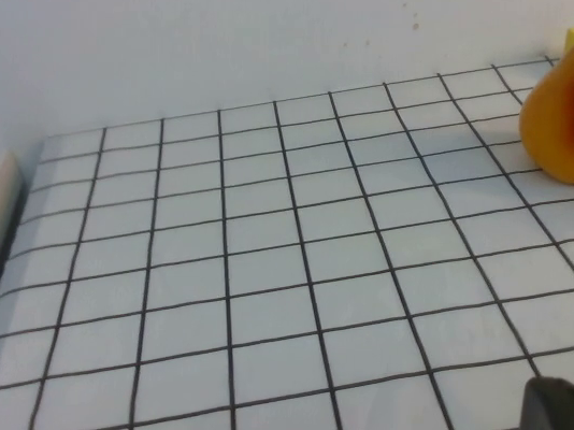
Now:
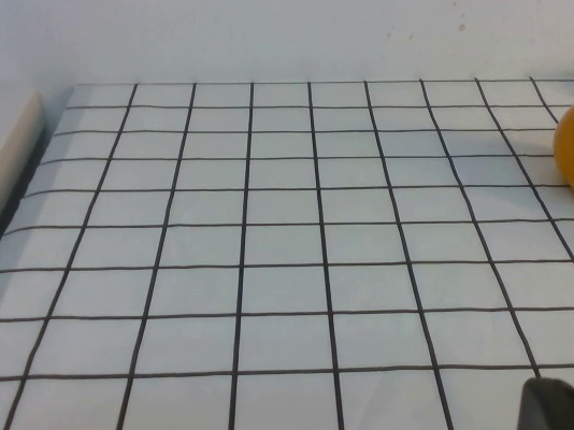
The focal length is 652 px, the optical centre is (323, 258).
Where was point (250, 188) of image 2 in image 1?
[228, 217]
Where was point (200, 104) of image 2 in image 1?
[170, 139]
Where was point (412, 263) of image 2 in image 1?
[395, 270]
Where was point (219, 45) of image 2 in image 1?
[181, 79]
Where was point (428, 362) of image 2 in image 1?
[421, 368]
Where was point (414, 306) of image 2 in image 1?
[402, 313]
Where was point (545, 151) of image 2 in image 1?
[514, 137]
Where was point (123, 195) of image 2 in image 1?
[104, 242]
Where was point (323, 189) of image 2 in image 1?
[299, 208]
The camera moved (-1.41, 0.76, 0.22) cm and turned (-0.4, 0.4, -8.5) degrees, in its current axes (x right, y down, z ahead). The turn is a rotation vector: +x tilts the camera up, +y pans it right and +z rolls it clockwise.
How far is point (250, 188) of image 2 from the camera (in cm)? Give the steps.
In image 1: (228, 217)
Lens distortion: small
Corrected for the turn = (228, 217) rotated by (0.4, -0.4, 8.5) degrees = (231, 198)
Parallax in x = 231 - 250 = -19 px
Pixels from centre = 231 - 323 = -92 px
Depth = (focal length * move right - pixels from centre * move ahead) / parallax = (652 * (-1.41) - (-92) * 0.22) / (-19) = (-919.32 - (-20.24)) / (-19) = -899.08 / (-19) = 47.3 cm
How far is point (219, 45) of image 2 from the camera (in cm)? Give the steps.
In image 1: (181, 79)
Lens distortion: small
Corrected for the turn = (181, 79) rotated by (0.4, -0.4, 8.5) degrees = (204, 54)
Parallax in x = 204 - 219 = -15 px
Pixels from centre = 204 - 323 = -119 px
Depth = (focal length * move right - pixels from centre * move ahead) / parallax = (652 * (-1.41) - (-119) * 0.22) / (-15) = (-919.32 - (-26.18)) / (-15) = -893.14 / (-15) = 59.5 cm
